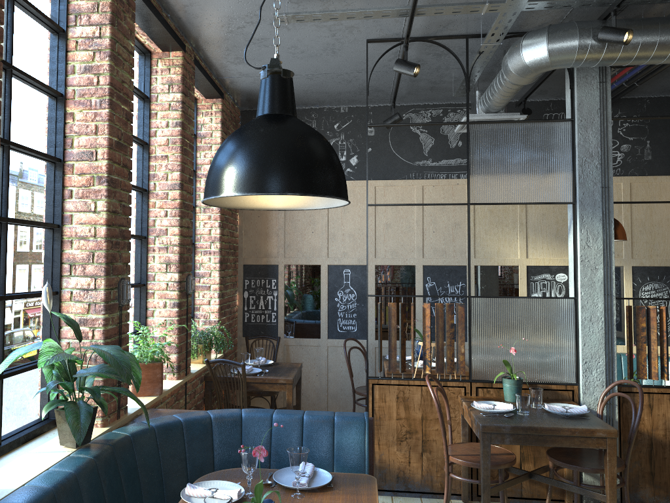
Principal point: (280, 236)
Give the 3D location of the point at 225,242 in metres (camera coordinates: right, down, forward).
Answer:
(-0.53, 0.05, 5.54)

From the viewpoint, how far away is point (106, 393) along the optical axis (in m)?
2.94

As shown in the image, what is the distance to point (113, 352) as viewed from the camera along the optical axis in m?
2.53

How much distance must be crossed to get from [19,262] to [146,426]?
1030mm

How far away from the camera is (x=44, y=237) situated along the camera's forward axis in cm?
290

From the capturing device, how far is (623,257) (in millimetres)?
5627

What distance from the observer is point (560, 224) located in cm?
572

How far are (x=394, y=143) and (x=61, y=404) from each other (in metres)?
4.39

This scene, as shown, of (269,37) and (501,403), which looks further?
(269,37)

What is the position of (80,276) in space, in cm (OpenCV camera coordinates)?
(-103, 21, 298)

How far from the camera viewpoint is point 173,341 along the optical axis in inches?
163

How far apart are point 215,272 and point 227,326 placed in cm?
61

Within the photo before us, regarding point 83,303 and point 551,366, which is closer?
point 83,303

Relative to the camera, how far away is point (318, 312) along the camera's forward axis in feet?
19.7

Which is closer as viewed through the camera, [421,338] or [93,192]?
[93,192]

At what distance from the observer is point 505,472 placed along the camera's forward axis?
365cm

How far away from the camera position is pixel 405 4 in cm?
371

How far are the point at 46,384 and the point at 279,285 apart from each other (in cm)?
337

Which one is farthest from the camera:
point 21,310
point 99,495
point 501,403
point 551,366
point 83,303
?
point 551,366

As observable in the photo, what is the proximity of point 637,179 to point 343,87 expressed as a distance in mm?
3022

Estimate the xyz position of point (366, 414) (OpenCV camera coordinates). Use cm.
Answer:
(48, 98, 319)

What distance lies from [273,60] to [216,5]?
197 cm

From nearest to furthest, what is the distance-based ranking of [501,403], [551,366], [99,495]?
[99,495]
[501,403]
[551,366]
